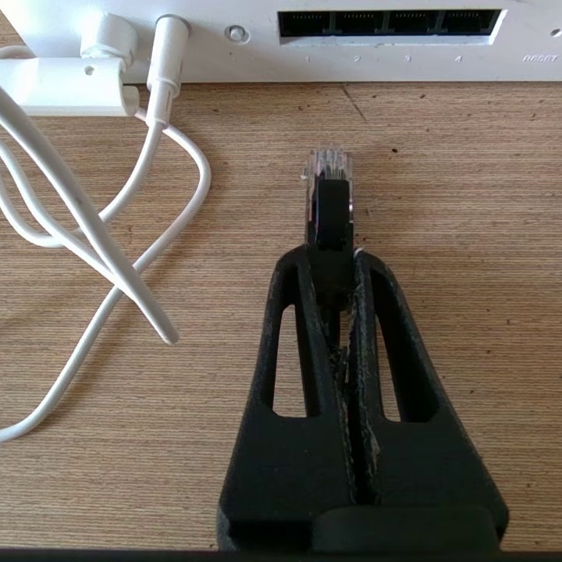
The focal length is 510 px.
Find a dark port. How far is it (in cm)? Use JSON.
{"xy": [319, 24], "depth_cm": 14.2}
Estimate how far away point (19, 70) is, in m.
0.135
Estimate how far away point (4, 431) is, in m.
0.133
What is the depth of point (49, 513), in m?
0.130
